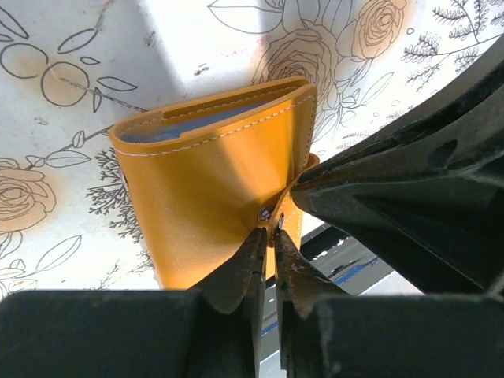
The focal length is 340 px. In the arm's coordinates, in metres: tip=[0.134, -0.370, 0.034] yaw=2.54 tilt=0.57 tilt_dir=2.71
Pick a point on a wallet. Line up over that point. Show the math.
Wallet: at (215, 157)
Spot straight below the gripper: (244, 203)
Offset right in the picture ≈ -0.018 m
Offset up in the picture ≈ 0.049 m
Picture right, in the arm's axes = (cos(yaw), sin(yaw)) = (cos(2.54), sin(2.54)) = (-0.824, 0.566)
Picture up, in the arm's axes = (-sin(yaw), cos(yaw)) = (-0.566, -0.824)
Move = offset right × picture right + offset up × picture up = -0.018 × (-0.824, 0.566) + 0.049 × (-0.566, -0.824) = (-0.013, -0.051) m
Target = tip + move = (0.134, -0.370) + (-0.013, -0.051) = (0.121, -0.421) m
Distance to move = √((-0.013)² + (-0.051)²) = 0.053 m
Lined up before moving (within 0.02 m)? 0.053 ≥ 0.02, so no
